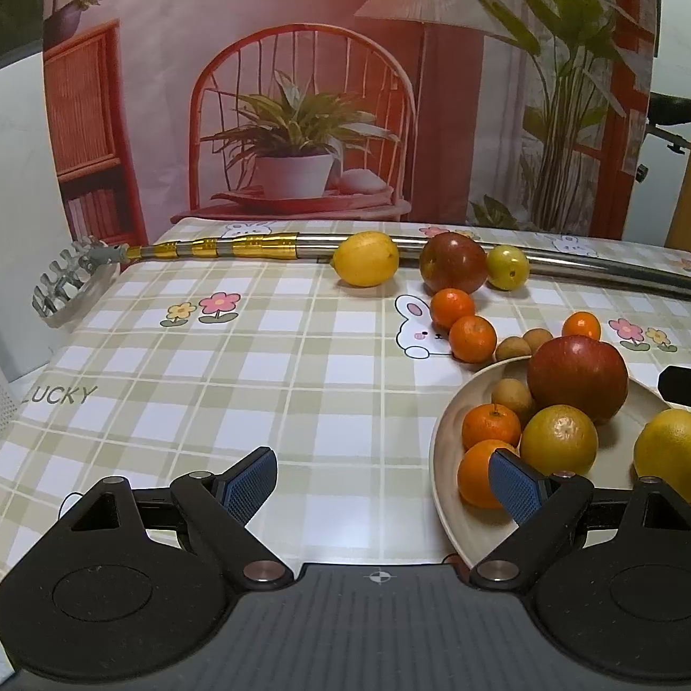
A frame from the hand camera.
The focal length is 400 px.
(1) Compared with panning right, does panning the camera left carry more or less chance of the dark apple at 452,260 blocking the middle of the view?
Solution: Less
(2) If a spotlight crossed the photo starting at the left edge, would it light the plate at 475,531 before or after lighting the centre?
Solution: After
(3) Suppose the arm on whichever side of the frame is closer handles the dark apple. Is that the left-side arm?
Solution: No
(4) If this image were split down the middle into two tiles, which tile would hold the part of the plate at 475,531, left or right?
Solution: Right
